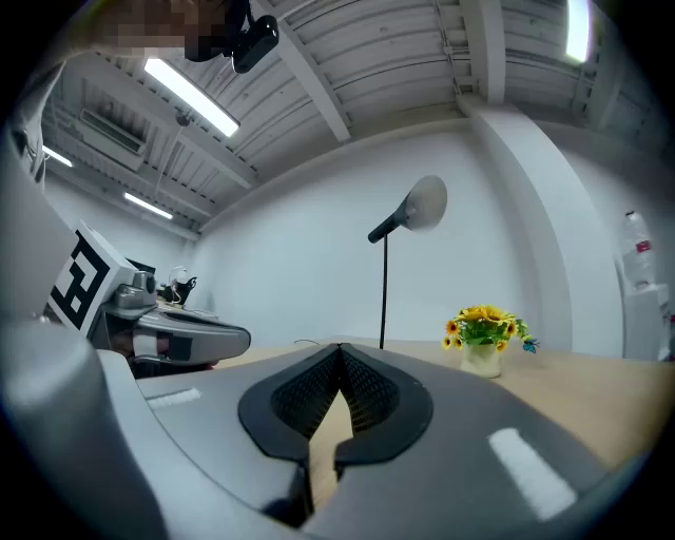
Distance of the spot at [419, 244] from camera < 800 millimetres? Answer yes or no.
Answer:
No
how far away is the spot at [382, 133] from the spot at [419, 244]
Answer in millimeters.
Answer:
1362
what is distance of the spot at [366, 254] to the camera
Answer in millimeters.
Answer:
1167
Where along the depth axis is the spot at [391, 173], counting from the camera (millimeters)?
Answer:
1288
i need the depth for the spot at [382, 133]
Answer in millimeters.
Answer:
1397
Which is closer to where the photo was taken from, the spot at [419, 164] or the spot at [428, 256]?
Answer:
spot at [428, 256]
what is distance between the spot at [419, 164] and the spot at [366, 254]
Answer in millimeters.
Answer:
977
